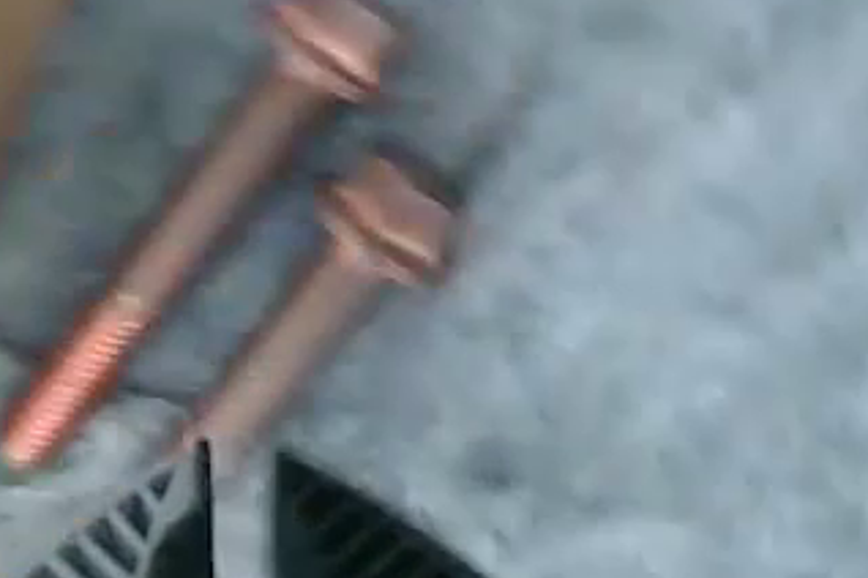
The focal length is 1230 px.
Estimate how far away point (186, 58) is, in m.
0.16
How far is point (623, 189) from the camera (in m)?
0.16
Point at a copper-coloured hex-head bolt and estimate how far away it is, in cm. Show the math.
Position in the image: (331, 36)
Edges: (47, 361), (368, 0)
Apparent span = √((368 - 47)² + (361 - 0)²) = 483 px
Actual span ≈ 6.3 cm
Depth = focal length · actual span / apparent span = 1230 · 6.3 / 483 = 16.0 cm
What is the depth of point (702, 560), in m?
0.16
